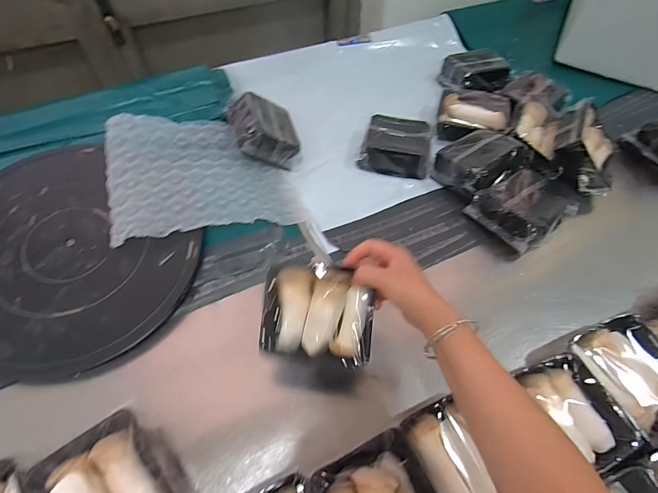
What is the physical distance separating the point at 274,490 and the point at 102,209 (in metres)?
0.492

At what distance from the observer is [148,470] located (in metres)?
0.422

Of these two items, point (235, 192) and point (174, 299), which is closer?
point (174, 299)

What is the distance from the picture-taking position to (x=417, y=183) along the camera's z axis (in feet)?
2.375

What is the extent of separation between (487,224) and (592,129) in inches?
11.02

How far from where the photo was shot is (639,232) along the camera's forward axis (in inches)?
36.52

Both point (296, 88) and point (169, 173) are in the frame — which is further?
point (296, 88)

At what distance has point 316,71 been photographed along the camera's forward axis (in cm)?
89.7

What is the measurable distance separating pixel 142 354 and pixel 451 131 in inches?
26.94

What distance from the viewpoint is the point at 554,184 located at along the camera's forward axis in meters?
0.701

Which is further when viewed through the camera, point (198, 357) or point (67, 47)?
point (67, 47)

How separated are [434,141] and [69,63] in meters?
0.890

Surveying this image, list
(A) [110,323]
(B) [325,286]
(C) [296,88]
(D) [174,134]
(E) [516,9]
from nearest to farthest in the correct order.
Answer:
1. (B) [325,286]
2. (A) [110,323]
3. (D) [174,134]
4. (C) [296,88]
5. (E) [516,9]

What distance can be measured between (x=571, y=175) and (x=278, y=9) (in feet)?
2.949

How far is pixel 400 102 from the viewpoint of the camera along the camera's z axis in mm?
874

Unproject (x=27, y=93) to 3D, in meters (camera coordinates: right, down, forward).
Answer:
(-0.741, -0.376, 0.914)

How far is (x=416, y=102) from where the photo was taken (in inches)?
34.22

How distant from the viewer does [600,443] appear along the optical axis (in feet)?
1.482

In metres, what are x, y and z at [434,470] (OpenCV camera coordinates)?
(0.120, 0.254, 0.422)

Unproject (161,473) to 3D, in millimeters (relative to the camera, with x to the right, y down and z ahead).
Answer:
(-189, 255, 420)

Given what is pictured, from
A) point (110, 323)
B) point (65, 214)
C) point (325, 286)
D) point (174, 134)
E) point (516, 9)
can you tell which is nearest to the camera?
point (325, 286)

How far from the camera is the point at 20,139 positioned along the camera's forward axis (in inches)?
27.28

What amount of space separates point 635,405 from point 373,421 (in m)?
0.326
